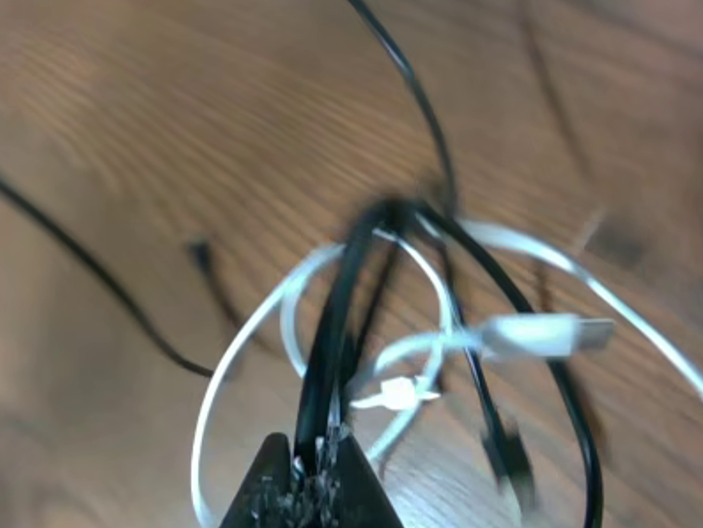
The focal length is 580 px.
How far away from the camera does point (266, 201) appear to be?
36.6cm

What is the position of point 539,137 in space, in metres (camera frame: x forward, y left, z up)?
(0.297, -0.092, 0.063)

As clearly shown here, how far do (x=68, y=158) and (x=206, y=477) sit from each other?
305 mm

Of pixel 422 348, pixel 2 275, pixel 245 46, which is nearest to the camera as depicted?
pixel 422 348

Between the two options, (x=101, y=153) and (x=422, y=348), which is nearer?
(x=422, y=348)

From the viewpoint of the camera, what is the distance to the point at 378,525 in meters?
0.066

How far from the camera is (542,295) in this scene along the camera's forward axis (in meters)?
0.277

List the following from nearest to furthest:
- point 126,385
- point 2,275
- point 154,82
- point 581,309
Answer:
point 581,309
point 126,385
point 154,82
point 2,275

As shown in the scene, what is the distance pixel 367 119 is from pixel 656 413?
0.213 metres

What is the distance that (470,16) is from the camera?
1.089 ft

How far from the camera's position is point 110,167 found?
0.448 m

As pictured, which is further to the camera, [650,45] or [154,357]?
[154,357]

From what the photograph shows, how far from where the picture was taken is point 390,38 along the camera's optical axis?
0.353 m

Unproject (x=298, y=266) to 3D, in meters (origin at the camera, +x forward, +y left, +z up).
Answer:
(0.342, 0.032, -0.002)

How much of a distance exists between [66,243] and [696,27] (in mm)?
435

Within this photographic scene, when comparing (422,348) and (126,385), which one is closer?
(422,348)

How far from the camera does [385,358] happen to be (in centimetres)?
30.4

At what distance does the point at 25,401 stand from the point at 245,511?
17.34 inches

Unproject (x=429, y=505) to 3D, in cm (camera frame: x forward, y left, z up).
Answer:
(27.5, -3.7, -11.6)

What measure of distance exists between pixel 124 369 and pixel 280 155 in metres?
0.184

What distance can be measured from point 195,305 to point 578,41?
26.5cm

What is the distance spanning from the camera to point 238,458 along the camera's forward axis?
0.328m

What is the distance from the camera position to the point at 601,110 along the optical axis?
287 millimetres
